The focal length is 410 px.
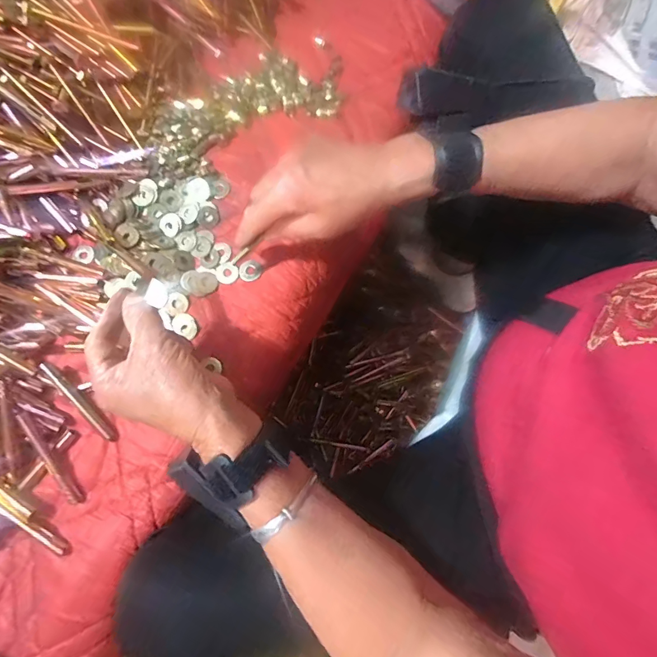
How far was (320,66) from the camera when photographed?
457 millimetres

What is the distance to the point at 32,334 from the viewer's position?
1.210 ft

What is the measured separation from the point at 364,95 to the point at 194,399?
14.70 inches

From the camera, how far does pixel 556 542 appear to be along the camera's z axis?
0.246 meters

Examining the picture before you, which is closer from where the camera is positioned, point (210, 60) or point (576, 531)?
point (576, 531)

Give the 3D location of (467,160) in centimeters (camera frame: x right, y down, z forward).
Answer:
(10.0, -12.1, 30.1)

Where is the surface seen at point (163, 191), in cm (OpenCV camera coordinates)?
(-16.9, -14.0, 41.2)

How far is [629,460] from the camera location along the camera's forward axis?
22.7 centimetres

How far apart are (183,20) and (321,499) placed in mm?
525

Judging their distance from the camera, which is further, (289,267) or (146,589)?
(289,267)

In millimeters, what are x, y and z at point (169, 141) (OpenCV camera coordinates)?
(-170, -200, 431)

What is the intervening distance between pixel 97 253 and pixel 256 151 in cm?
19.5

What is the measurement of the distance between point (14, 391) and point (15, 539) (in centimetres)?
12.5

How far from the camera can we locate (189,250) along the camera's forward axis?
1.326 ft

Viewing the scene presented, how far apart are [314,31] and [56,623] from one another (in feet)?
2.066

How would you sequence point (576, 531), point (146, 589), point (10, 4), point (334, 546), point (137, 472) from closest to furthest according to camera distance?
point (576, 531) → point (334, 546) → point (146, 589) → point (137, 472) → point (10, 4)

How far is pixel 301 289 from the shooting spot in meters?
0.403

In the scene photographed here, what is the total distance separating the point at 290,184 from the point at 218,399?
0.165 meters

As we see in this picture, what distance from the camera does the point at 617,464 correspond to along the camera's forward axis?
23.2 centimetres

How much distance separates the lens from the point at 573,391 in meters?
0.286

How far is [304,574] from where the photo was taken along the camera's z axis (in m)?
0.269

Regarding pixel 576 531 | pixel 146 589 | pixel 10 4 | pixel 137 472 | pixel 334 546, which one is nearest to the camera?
pixel 576 531

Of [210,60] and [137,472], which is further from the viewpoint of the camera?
[210,60]
